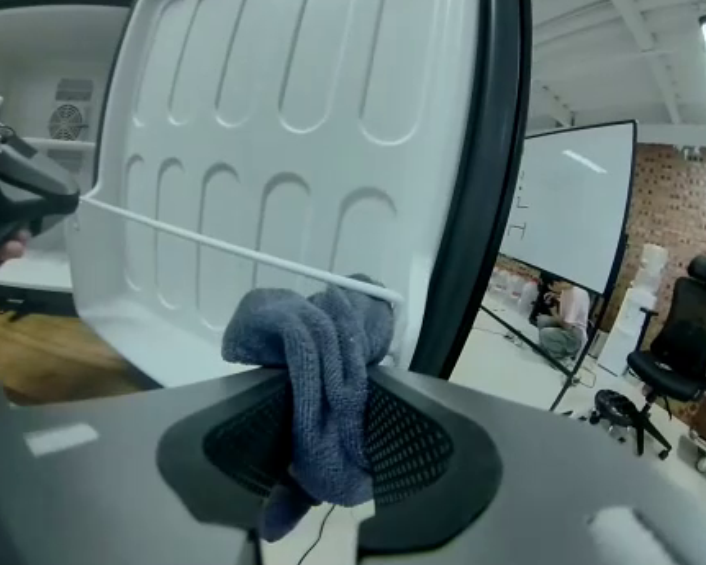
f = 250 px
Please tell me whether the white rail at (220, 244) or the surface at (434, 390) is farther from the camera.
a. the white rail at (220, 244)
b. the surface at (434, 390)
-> a
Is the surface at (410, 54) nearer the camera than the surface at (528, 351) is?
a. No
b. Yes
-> b
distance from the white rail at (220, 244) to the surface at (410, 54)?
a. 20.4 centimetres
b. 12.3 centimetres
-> a
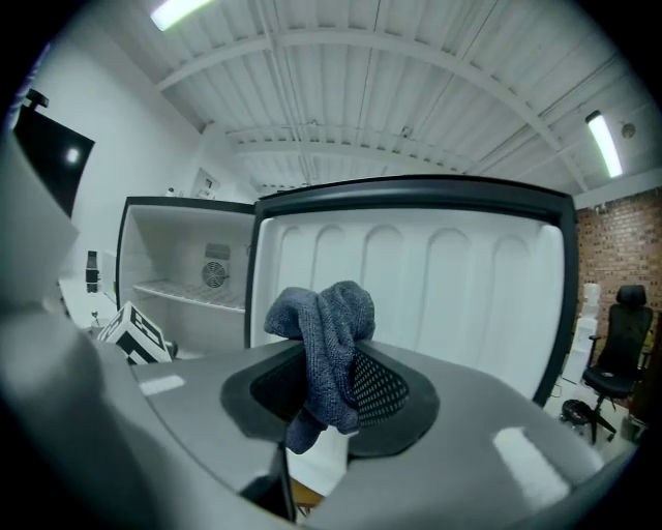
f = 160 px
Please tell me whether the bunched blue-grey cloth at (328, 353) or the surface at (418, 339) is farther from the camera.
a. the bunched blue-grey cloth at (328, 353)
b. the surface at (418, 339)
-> b
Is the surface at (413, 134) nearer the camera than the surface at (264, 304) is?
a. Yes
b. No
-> b
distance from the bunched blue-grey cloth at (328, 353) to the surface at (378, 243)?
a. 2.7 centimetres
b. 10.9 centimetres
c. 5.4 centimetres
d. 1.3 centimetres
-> b
